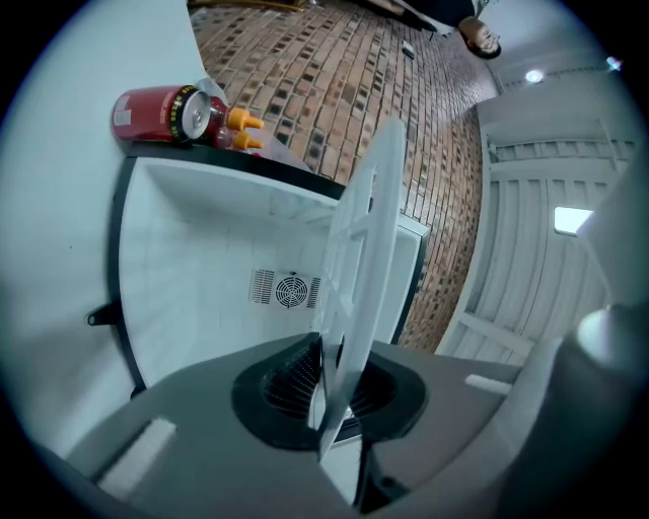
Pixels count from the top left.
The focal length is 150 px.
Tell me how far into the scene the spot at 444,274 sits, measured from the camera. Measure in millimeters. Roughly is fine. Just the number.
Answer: 843
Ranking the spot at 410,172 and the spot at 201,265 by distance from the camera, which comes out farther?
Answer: spot at 410,172
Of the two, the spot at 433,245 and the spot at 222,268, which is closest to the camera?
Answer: spot at 222,268
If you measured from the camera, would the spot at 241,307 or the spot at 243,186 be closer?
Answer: spot at 243,186
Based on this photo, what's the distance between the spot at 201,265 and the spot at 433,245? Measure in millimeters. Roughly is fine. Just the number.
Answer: 1009
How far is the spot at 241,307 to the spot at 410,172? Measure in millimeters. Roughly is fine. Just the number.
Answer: 850
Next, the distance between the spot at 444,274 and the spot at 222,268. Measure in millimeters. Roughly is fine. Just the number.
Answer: 1156
